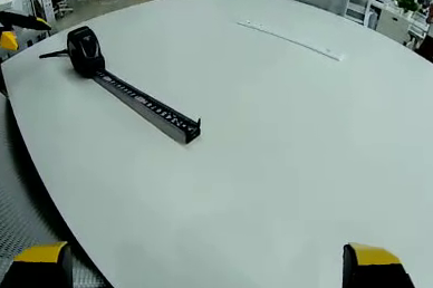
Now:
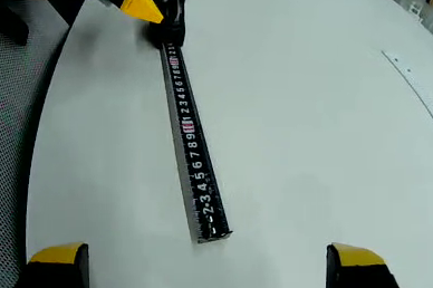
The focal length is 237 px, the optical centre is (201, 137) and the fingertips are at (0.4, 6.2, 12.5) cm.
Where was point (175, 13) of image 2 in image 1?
[95, 48]
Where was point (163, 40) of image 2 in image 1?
[91, 71]
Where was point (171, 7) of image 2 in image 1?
[91, 44]
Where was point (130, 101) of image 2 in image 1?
[92, 115]
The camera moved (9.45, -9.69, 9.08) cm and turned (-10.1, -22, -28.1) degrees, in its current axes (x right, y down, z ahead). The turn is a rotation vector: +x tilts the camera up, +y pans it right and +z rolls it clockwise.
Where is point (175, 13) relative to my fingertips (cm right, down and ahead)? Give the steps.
Match in image 1: (95, 48)
Lens distortion: too large to triangulate
Estimated depth ~ 26.6 cm
Right of the camera ~ -3.2 cm
Down from the camera ~ -15.4 cm
Offset = (right, down, depth) - fingertips = (-3.2, -15.4, 26.6) - (0.4, 6.2, 12.5) = (-3.6, -21.6, 14.1) cm
Between the fingers? no
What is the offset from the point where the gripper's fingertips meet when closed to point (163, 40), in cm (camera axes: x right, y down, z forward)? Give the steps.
Match in image 1: (91, 71)
Lens distortion: too large to triangulate
Estimated depth ~ 28.7 cm
Right of the camera ~ -4.9 cm
Down from the camera ~ -12.6 cm
Offset = (right, down, depth) - fingertips = (-4.9, -12.6, 28.7) - (0.4, 6.2, 12.5) = (-5.3, -18.8, 16.2) cm
Between the fingers? no
